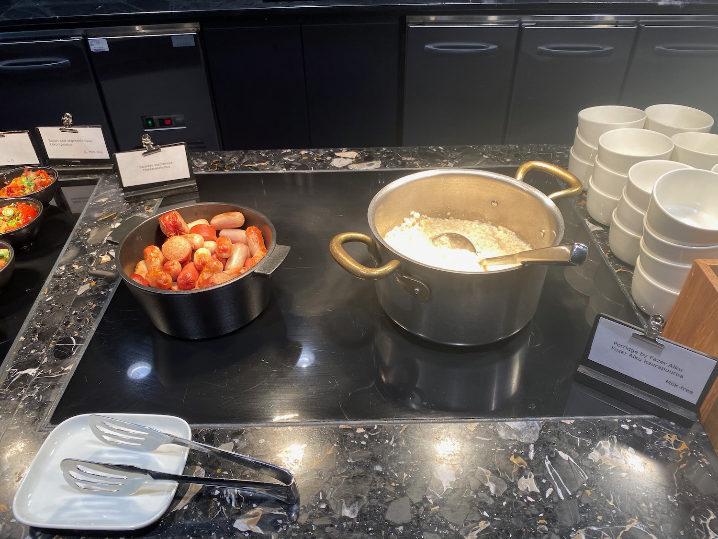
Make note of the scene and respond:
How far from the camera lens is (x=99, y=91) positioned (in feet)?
7.93

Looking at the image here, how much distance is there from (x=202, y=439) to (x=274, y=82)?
206 cm

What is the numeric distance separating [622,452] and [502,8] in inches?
81.2

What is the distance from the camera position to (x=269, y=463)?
67 centimetres

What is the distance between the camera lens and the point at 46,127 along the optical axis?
1335 millimetres

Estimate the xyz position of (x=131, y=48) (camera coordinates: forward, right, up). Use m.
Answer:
(2.29, -1.03, 1.00)

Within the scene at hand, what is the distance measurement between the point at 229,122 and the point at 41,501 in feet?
7.20

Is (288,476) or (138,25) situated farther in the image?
(138,25)

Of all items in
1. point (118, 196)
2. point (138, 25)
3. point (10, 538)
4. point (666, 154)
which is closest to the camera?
point (10, 538)

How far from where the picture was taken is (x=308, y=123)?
2578mm

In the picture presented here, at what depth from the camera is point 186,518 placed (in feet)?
2.14

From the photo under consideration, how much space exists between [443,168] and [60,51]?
210cm

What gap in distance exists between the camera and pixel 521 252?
0.80 metres

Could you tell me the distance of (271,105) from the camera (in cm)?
251

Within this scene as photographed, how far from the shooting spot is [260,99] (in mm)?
2486

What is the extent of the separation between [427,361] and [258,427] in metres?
0.30

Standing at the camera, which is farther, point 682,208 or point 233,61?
point 233,61

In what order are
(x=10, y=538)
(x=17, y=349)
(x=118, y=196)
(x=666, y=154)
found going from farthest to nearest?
(x=118, y=196), (x=666, y=154), (x=17, y=349), (x=10, y=538)

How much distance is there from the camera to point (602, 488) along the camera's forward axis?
0.68m

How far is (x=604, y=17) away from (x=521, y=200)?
1770mm

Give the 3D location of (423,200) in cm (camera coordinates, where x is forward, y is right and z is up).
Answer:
(106, 14, 15)

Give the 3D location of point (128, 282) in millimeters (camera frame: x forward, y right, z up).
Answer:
(840, -384, -22)

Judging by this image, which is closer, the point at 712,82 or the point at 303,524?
the point at 303,524
